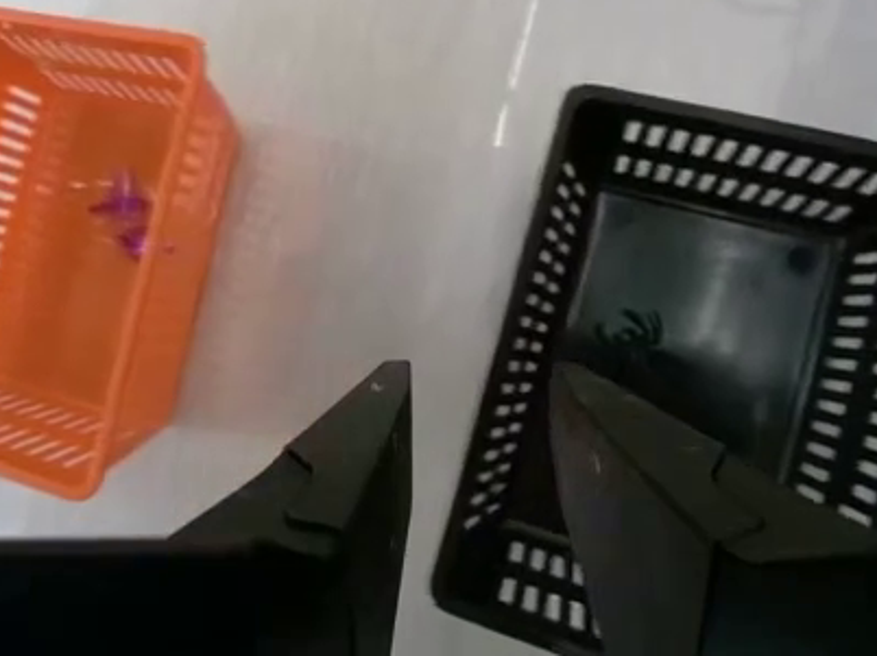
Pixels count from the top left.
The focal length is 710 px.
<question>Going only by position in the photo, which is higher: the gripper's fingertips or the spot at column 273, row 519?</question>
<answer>the gripper's fingertips</answer>
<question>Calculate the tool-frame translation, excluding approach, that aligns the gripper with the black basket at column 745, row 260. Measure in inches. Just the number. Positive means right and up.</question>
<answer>[4.0, -0.9]</answer>
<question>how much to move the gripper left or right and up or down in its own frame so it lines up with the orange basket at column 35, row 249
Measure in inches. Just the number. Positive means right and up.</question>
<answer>[-6.7, -1.4]</answer>
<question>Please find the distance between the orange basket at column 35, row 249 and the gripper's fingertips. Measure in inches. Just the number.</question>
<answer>10.0</answer>
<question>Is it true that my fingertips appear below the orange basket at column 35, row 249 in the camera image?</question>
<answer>yes</answer>
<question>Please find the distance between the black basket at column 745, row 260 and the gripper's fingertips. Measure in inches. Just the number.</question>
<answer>6.6</answer>
